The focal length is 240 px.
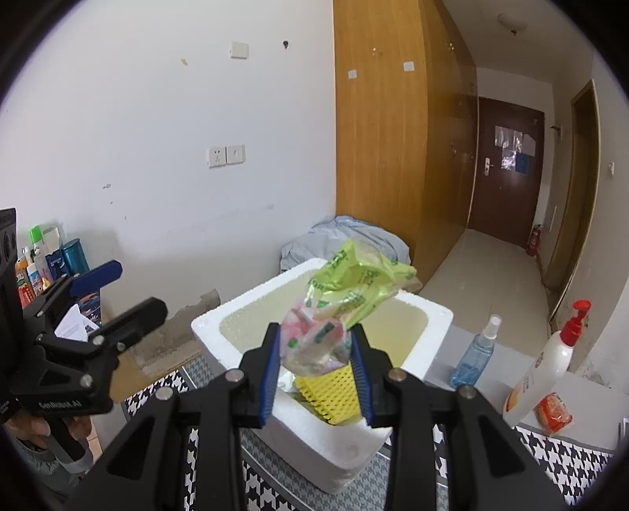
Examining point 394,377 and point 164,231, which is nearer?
point 394,377

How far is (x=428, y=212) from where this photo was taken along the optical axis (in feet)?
4.297

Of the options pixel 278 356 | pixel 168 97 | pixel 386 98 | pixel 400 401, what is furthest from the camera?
pixel 386 98

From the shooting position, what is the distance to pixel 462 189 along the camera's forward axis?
215.2 cm

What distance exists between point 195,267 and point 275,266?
1.599 ft

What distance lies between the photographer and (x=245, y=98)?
33.77 inches

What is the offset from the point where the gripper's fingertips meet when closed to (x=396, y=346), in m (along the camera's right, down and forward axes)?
(0.085, 0.047, 0.105)

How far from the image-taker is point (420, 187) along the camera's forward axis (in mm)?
1143

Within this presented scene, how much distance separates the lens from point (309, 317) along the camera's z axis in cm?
11.0

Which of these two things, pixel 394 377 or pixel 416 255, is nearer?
pixel 394 377

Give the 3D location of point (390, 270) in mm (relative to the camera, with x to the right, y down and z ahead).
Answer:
(39, 2, 119)

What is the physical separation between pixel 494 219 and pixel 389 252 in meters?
2.776

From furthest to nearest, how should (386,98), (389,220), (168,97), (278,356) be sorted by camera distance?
(389,220), (386,98), (168,97), (278,356)

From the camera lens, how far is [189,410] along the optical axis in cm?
6.1

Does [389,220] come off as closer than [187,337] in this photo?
No

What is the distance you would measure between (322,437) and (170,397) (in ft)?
0.285

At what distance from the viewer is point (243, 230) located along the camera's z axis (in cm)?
112.4

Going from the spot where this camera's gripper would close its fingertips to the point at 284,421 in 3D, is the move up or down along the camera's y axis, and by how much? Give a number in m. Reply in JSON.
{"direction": "down", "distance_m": 0.052}

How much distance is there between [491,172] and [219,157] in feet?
11.326

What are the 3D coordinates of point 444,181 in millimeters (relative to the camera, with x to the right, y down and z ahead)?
(896, -598, 1423)

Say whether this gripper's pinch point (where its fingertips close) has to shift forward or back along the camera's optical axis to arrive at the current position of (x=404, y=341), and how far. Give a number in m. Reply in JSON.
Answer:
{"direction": "forward", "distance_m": 0.095}

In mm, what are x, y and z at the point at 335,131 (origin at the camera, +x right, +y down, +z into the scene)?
(132, -850, 1341)

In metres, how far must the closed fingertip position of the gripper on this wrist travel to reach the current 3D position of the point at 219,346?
0.088

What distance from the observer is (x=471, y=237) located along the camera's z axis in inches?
110.48

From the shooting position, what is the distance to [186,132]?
745 mm

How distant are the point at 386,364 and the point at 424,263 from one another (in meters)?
1.663

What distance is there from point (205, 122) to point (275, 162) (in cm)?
42.7
